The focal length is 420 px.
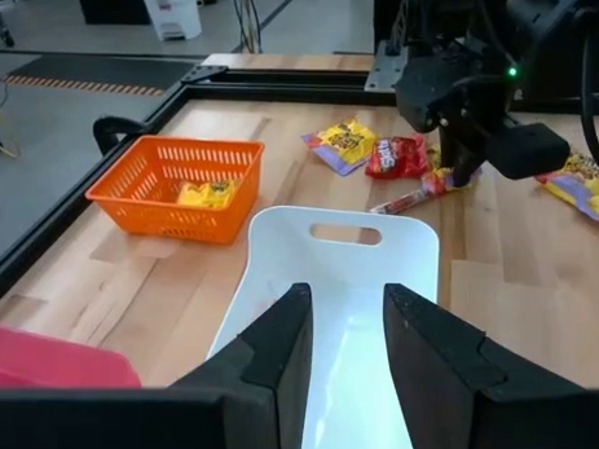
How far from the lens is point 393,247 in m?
0.319

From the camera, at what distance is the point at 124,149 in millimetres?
545

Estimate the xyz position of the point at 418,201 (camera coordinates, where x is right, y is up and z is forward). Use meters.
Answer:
(0.125, 0.024, 0.435)

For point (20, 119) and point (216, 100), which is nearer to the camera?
point (216, 100)

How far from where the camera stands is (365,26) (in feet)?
10.620

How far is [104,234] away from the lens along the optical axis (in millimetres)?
452

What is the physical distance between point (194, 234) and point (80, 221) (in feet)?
0.493

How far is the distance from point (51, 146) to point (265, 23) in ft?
6.568

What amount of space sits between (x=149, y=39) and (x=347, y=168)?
11.990 feet

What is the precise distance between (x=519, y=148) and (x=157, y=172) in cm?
38.2

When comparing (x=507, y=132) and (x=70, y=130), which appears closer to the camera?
(x=507, y=132)

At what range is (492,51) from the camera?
0.329 metres

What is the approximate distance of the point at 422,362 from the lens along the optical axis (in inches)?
3.04

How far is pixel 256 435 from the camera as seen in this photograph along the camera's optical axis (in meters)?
0.048

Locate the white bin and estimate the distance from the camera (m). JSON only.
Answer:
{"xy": [344, 271], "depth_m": 0.351}

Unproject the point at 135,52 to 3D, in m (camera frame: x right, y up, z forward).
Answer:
(-1.306, 1.370, 3.360)

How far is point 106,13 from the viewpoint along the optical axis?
379.3 cm

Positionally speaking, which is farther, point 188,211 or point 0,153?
point 0,153
